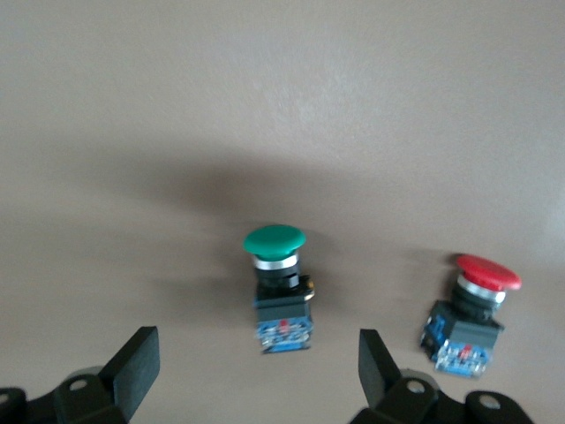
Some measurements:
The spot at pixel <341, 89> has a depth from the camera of 22 centimeters.
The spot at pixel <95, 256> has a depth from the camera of 24 centimeters.
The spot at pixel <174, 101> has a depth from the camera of 21 centimeters.
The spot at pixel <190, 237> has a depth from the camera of 23 centimeters.
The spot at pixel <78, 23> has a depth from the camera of 20 centimeters.
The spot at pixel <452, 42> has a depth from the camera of 21 centimeters.
